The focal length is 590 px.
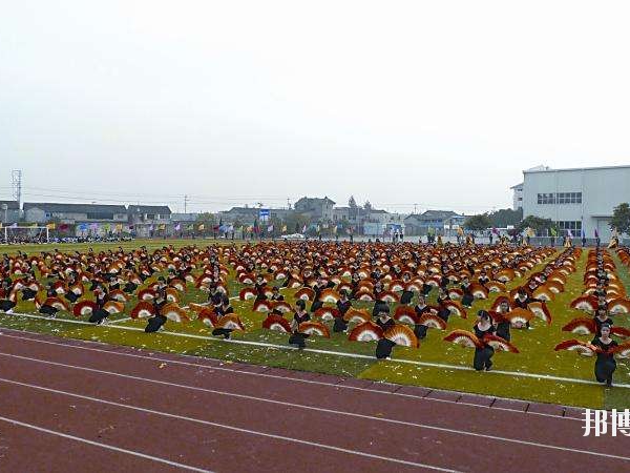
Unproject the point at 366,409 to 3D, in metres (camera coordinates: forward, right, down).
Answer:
(10.99, 0.98, 3.26)

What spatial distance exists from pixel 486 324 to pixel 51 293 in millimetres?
18340

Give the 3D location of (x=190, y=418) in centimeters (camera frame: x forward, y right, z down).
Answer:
(1070, -225, 330)

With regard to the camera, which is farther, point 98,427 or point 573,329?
point 573,329

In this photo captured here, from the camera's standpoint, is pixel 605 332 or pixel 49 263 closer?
pixel 605 332

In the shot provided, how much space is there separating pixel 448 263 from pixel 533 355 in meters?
18.9

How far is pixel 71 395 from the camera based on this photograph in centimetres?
1220

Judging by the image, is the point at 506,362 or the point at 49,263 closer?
the point at 506,362

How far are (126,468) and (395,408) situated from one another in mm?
4873

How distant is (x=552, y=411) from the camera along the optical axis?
10.6 m

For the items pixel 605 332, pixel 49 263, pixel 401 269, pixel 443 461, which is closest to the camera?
pixel 443 461

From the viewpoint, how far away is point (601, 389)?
11815 millimetres

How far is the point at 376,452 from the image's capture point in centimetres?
902

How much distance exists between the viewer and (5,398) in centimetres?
1205

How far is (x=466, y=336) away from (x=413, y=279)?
11.4 meters

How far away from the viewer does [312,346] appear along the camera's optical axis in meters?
16.2

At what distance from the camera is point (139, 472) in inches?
336

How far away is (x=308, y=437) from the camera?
31.7ft

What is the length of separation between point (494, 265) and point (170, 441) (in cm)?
2729

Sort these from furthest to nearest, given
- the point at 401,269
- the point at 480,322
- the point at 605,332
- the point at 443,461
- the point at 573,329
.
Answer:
1. the point at 401,269
2. the point at 573,329
3. the point at 480,322
4. the point at 605,332
5. the point at 443,461

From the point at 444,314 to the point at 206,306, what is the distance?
27.4 feet

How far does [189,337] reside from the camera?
17655 millimetres

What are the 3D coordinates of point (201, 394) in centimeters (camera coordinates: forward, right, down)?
(1213, -234, 325)
